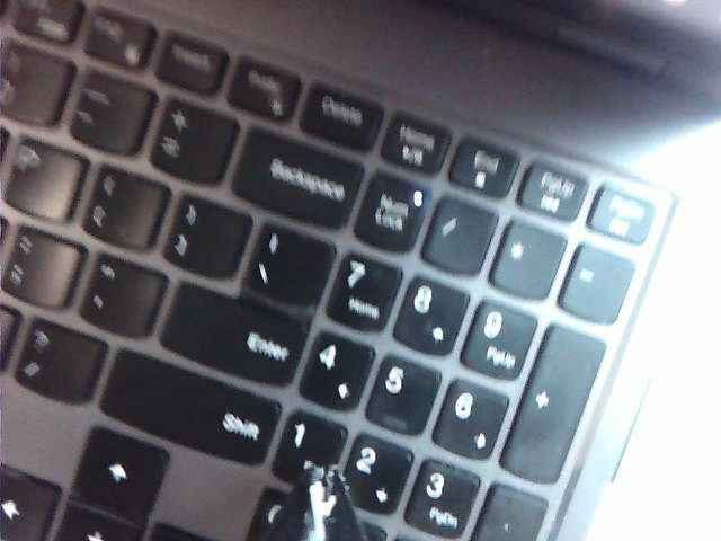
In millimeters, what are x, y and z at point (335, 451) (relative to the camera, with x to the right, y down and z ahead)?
(-7, 40, 113)

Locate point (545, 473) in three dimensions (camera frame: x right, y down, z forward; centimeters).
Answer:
(3.9, 4.4, 11.2)

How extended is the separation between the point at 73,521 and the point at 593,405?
0.383 feet

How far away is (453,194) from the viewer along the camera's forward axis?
111mm

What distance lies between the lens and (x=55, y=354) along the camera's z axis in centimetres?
11.3

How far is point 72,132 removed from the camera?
0.365 feet

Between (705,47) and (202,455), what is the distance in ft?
0.425

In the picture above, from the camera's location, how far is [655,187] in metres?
0.109

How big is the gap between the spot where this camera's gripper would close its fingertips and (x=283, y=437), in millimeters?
19

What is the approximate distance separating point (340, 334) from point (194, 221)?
4.0cm

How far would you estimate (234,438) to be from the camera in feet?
0.371

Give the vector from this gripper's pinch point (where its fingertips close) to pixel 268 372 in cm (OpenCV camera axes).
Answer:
(-1.3, -1.4, 1.7)

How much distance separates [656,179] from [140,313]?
11.4cm

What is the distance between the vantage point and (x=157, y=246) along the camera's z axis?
0.112 meters

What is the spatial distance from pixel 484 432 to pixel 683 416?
46 millimetres

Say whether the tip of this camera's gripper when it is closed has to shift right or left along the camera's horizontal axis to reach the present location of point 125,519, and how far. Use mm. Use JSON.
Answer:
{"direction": "left", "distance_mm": 44}

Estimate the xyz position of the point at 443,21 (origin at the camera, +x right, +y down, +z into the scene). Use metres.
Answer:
(0.016, -0.052, 0.108)

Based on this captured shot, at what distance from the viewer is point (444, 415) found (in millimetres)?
112

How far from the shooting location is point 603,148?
0.109 metres

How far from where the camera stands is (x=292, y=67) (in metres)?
0.110

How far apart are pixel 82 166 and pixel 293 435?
2.92 inches
